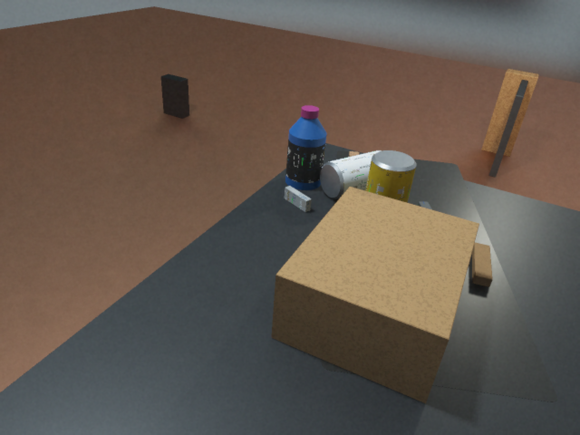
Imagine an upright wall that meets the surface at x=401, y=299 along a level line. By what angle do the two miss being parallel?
90°
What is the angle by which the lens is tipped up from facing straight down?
58°
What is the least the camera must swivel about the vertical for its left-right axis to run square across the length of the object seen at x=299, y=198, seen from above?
43°
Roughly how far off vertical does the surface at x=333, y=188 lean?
0°
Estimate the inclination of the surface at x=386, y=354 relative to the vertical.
0°
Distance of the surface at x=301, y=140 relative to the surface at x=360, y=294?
38.6 cm
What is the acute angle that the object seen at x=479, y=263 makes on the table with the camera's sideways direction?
72°
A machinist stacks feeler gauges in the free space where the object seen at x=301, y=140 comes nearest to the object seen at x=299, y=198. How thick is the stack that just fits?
3.2 cm
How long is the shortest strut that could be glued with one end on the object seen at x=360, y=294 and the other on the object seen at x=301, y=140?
15.9 cm
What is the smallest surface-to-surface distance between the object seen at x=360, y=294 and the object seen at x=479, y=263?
1.6 cm
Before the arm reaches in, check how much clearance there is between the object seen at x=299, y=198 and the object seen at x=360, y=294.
9.2 cm
